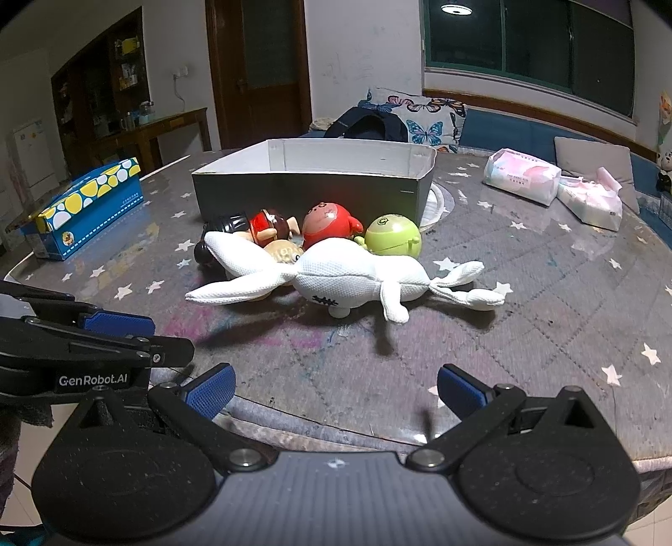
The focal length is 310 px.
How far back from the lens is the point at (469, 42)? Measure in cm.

around 179.0 cm

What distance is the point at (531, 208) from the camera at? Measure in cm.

around 38.8 cm

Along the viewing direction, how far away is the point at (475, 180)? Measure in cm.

around 48.2 cm

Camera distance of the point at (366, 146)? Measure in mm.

around 435 mm

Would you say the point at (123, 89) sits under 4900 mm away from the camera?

yep

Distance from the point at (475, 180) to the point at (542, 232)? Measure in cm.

around 19.4 cm

